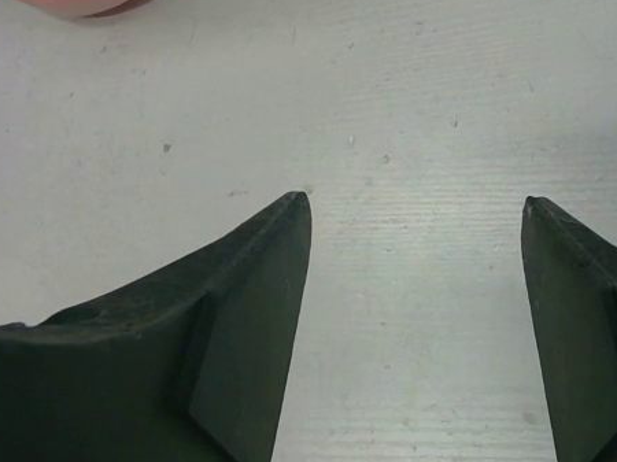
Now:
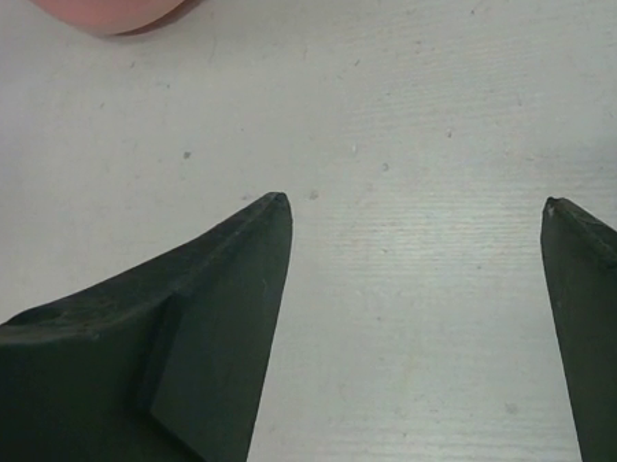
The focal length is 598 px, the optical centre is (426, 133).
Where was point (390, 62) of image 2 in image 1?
[388, 44]
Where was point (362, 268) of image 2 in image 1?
[364, 268]
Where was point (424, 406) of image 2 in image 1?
[435, 417]
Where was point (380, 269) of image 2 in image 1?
[383, 270]
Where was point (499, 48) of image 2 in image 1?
[508, 29]
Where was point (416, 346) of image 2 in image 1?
[424, 352]
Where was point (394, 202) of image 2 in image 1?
[396, 197]
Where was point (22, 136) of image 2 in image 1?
out of view
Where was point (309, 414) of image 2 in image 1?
[310, 427]
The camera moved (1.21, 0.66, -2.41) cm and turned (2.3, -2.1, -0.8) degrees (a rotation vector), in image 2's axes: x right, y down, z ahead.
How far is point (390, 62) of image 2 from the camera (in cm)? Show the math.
Same point in image 1: (388, 44)
Lens distortion: small
With the camera's turn undone = (388, 44) rotated by (-2.3, 2.1, 0.8) degrees = (411, 68)
Shift in x = 411 - 390 = 21 px
Pixels from centre = 411 - 426 = -15 px
Depth = (focal length * move right - pixels from centre * move ahead) / shift = (598 * 1.21 - (-15) * (-2.41)) / 21 = (723.58 - 36.15) / 21 = 687.43 / 21 = 32.7 cm
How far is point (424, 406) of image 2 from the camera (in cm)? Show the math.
Same point in image 1: (435, 417)
Lens distortion: small
With the camera's turn undone = (435, 417) rotated by (-2.3, 2.1, 0.8) degrees = (453, 448)
Shift in y = 448 - 406 = 42 px
Pixels from centre = 448 - 133 = 315 px
Depth = (focal length * move down - pixels from centre * move ahead) / shift = (598 * 0.66 - 315 * (-2.41)) / 42 = (394.68 - (-759.15)) / 42 = 1153.83 / 42 = 27.5 cm
